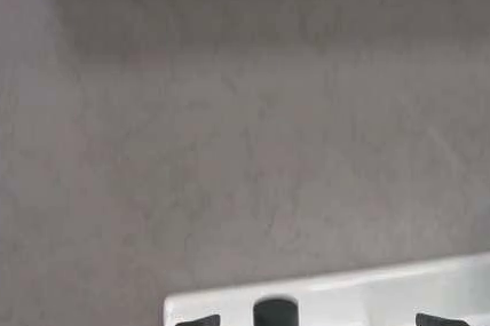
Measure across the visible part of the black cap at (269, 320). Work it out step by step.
Real span ≈ 3.3 cm
Edges: (253, 320), (298, 320)
Span in pixels = 298 - 253 = 45 px
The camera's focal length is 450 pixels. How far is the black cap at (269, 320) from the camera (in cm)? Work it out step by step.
Distance from the camera = focal length × real span / span in pixels = 450 × 3.3 / 45 = 33.0 cm
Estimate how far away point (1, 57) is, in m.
0.393
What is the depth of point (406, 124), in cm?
47.9
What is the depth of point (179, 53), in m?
0.418
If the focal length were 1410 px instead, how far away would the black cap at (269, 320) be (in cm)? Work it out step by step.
Distance from the camera = focal length × real span / span in pixels = 1410 × 3.3 / 45 = 103.4 cm
